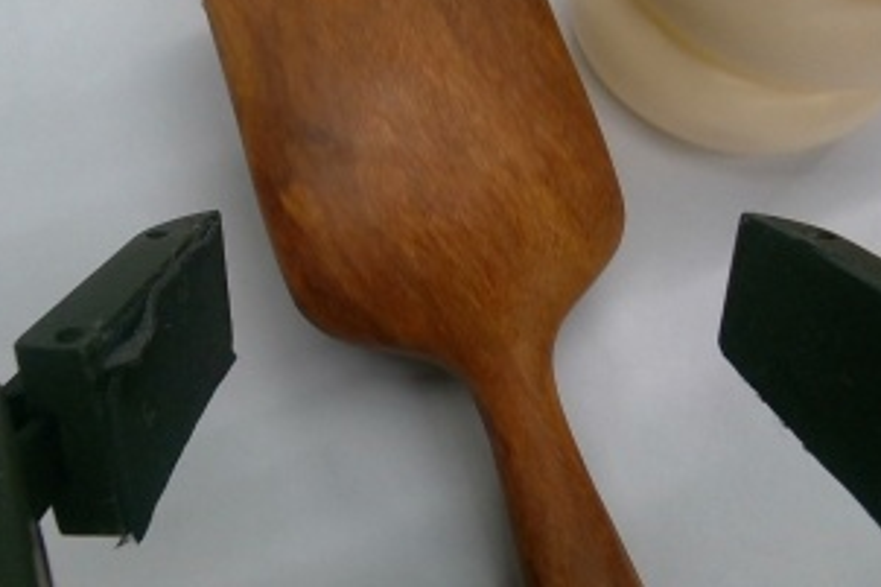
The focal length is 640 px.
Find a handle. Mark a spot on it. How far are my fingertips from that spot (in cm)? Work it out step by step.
Where the fingertips would meet: at (468, 248), depth ≈ 11.2 cm
Handle: at (573, 550), depth ≈ 12.9 cm
Ahead = object depth − fingertip depth = 12.9 − 11.2 = 1.7 cm
Right of the fingertips ≈ 2.3 cm
Down from the fingertips ≈ 6.2 cm
Distance = √(ahead² + right² + down²) = √(1.7² + 2.3² + 6.2²) = 6.8 cm
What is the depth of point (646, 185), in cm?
19.0
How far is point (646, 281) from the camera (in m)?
0.178
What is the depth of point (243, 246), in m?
0.174
